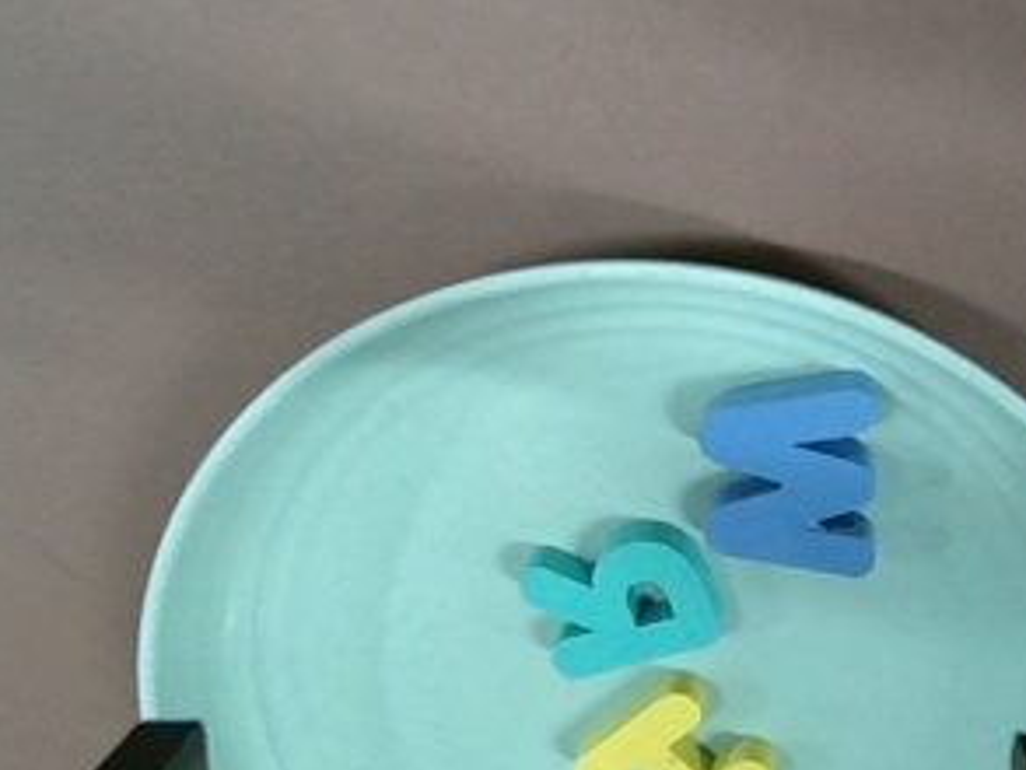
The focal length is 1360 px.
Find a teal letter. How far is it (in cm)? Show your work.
Location: (621, 603)
Edge pixels: (553, 619), (707, 572)
Span in the image = √((707 − 553)² + (619 − 572)²) = 161 px
Real span ≈ 3.2 cm
Distance = focal length × real span ÷ span in the image = 1360 × 3.2 ÷ 161 = 27.0 cm
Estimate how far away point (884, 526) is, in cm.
25.6
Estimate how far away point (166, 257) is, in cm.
25.9
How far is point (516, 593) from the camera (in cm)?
27.1
